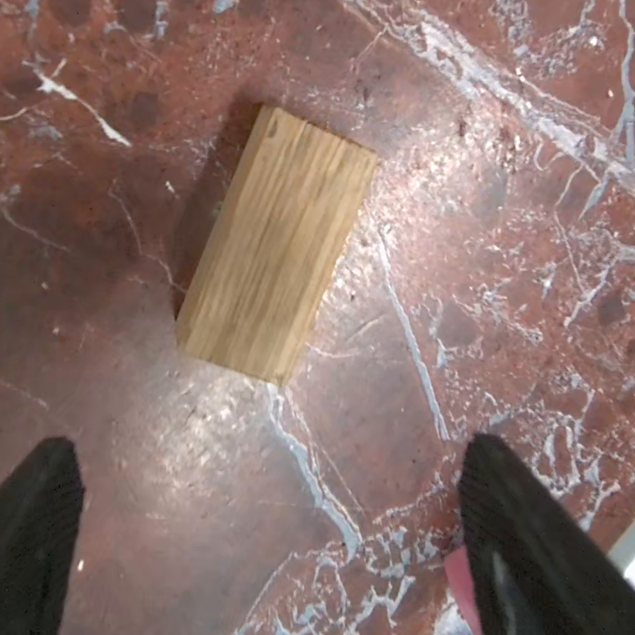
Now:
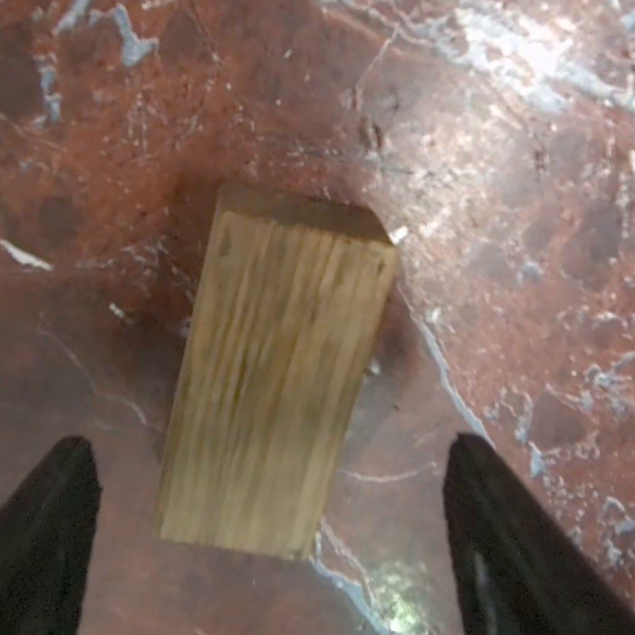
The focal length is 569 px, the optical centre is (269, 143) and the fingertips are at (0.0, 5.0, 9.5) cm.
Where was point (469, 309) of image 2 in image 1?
[408, 228]
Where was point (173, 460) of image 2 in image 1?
[206, 289]
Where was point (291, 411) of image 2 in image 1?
[294, 260]
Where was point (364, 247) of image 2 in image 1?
[359, 149]
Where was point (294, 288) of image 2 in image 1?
[311, 169]
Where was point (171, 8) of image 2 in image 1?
out of view
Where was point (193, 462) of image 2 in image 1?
[221, 290]
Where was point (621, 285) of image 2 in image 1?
[504, 227]
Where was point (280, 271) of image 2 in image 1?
[305, 154]
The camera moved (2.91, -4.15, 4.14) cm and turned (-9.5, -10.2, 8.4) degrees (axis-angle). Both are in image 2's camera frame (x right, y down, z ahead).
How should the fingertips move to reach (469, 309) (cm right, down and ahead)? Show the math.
In image 1: (408, 228)
Lens distortion: small
Without the rotation = (408, 228) rotated by (9.5, 10.2, -8.4) degrees = (524, 105)
Parallax in y = 105 - 309 = -204 px
Pixels from centre = 105 - 143 = -38 px
Depth = (focal length · move down - pixels from centre · move ahead) / parallax = (569 · (-4.15) - (-38) · 4.14) / (-204) = (-2361.35 - (-157.32)) / (-204) = -2204.03 / (-204) = 10.8 cm
Right of the camera ≈ 3.8 cm
Down from the camera ≈ 3.0 cm
Offset = (right, down, depth) - fingertips = (3.8, 3.0, 10.8) - (0.0, 5.0, 9.5) = (3.8, -2.0, 1.3) cm
Would closing now pinch that exact spot? no
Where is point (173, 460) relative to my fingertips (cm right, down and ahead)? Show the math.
In image 1: (206, 289)
Lens distortion: small
Without the rotation = (206, 289) rotated by (9.5, 10.2, -8.4) degrees = (322, 192)
Parallax in y = 192 - 460 = -268 px
Pixels from centre = 192 - 143 = 49 px
Depth = (focal length · move down - pixels from centre · move ahead) / parallax = (569 · (-4.15) - 49 · 4.14) / (-268) = (-2361.35 - 202.86) / (-268) = -2564.21 / (-268) = 9.6 cm
Right of the camera ≈ -1.6 cm
Down from the camera ≈ 5.0 cm
Offset = (right, down, depth) - fingertips = (-1.6, 5.0, 9.6) - (0.0, 5.0, 9.5) = (-1.6, 0.0, 0.1) cm
Would closing now pinch that exact spot? yes
